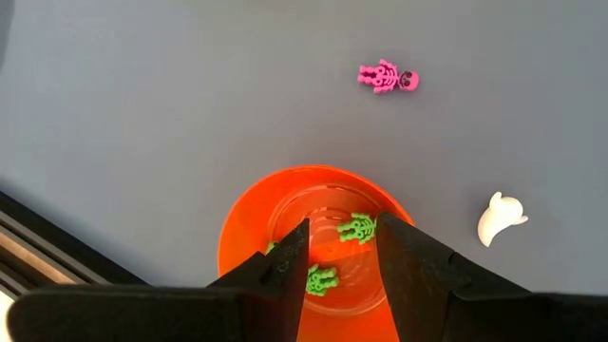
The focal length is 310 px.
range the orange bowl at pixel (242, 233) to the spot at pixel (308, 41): 0.128 m
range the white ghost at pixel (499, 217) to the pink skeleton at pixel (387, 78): 0.100 m
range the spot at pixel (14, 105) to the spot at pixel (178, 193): 0.182 m
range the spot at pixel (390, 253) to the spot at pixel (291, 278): 0.032 m
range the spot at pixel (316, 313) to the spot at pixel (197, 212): 0.113 m
